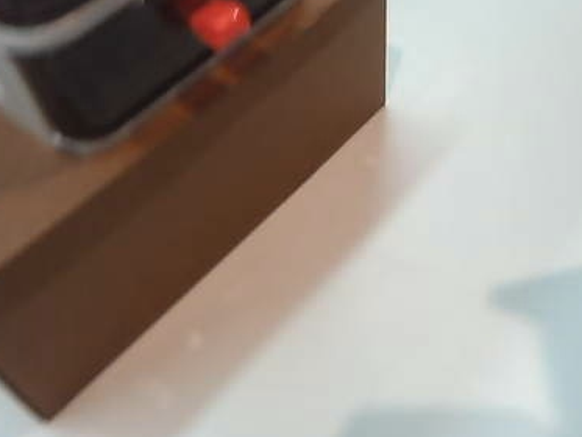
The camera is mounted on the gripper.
**Question:** Which is closer to where the photo was taken from, the surface at column 570, row 41 or the surface at column 136, row 103?
**Answer:** surface at column 136, row 103

**Question:** Depth reading at the box near column 116, row 225 in inches? Digits only.
**Answer:** 10.5

**Question:** Is the surface at column 245, row 231 less than 7.1 inches away from where the picture was taken?
**Answer:** No.

**Question:** Which is further into the scene, the surface at column 453, row 208 or the surface at column 30, row 291?
**Answer:** surface at column 453, row 208

**Question:** How far apart are the surface at column 50, row 316 and the surface at column 453, row 208 in real space, point to point in inches? Digits only.
**Answer:** 7.4

**Question:** Give me the depth of the surface at column 50, row 316. (in inches) Digits only.
**Answer:** 10.4

**Question:** What's the spatial distance between the box near column 116, row 225 and the surface at column 245, row 231 in inches? Digits only.
**Answer:** 3.4

